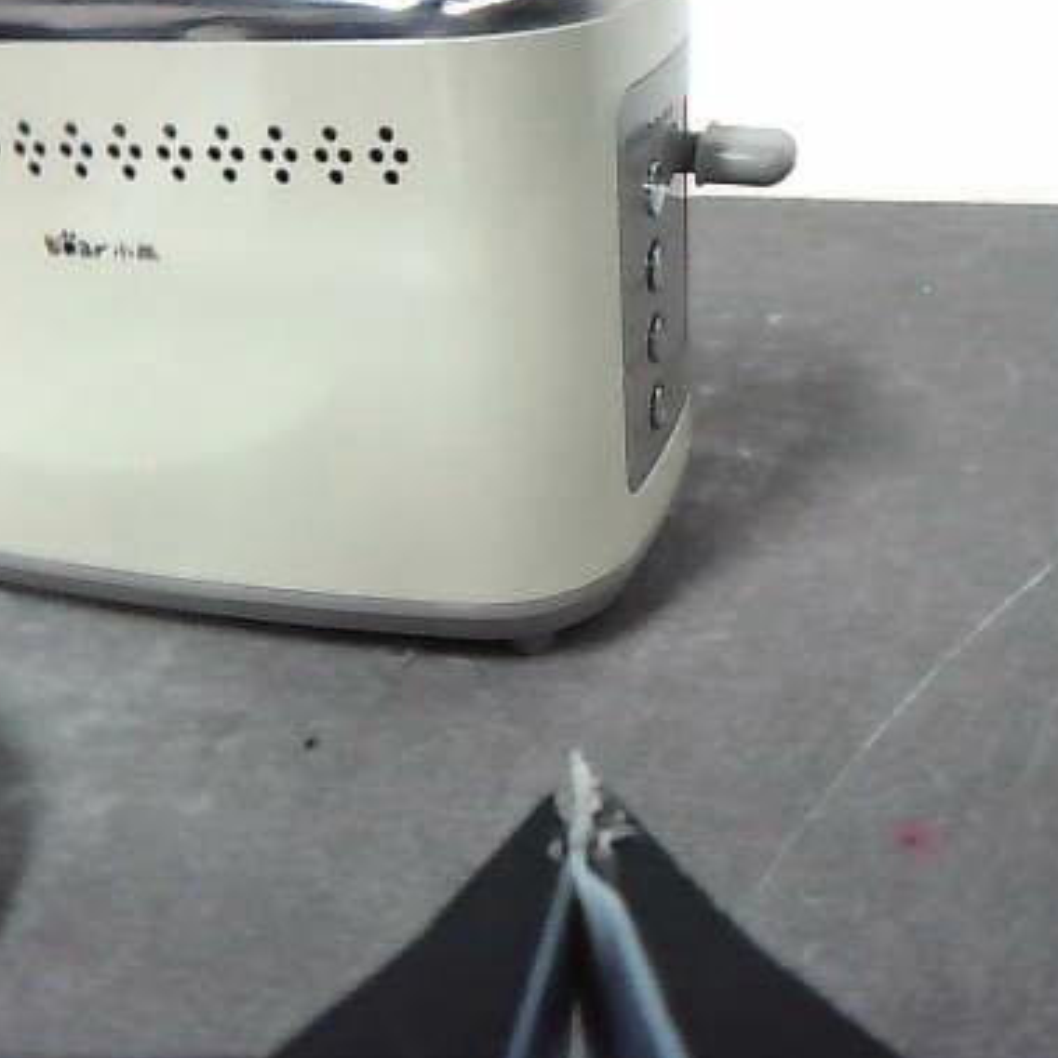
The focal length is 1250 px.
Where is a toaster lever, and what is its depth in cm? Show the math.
Position in the image: (729, 154)
Edges: (688, 152), (794, 158)
Apparent size = √((794 - 688)² + (158 - 152)²) = 106 px
Physical size ≈ 3.0 cm
Distance from the camera = focal length × physical size / apparent size = 1250 × 3.0 / 106 = 35.4 cm
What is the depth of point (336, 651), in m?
0.373
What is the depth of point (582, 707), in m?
0.346
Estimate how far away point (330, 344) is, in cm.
31.3
